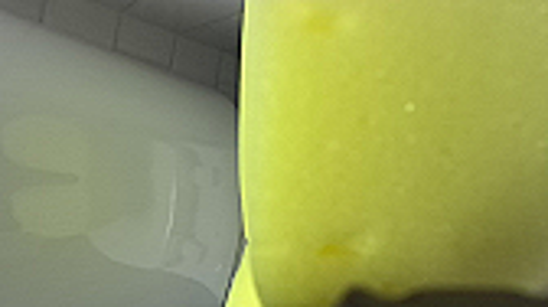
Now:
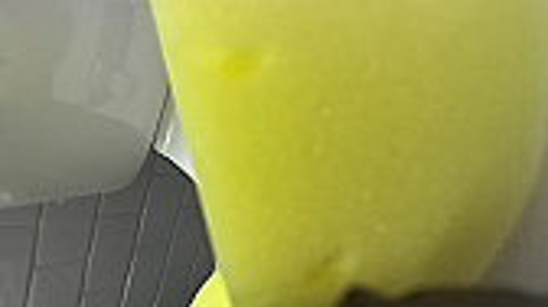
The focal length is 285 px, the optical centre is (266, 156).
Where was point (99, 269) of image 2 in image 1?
out of view
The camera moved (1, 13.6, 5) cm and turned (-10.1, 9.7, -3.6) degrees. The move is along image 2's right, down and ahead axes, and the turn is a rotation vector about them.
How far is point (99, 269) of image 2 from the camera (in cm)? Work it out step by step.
In image 1: out of view, so can't triangulate
Depth by eye: about 49.3 cm
